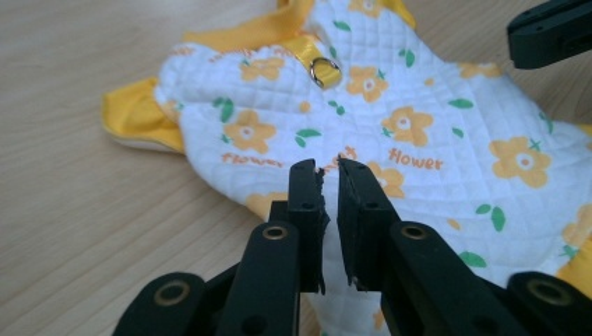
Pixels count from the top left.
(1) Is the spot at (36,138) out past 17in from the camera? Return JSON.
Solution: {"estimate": false}
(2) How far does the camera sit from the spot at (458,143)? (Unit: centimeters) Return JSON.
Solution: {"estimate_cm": 16.8}
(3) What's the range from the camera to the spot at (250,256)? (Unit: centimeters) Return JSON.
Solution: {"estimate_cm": 6.3}
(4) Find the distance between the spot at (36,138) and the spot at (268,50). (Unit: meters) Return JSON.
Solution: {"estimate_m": 0.150}
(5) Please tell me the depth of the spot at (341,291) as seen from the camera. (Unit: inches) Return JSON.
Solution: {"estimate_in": 3.7}
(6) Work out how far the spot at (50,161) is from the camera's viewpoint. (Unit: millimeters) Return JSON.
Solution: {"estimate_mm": 169}
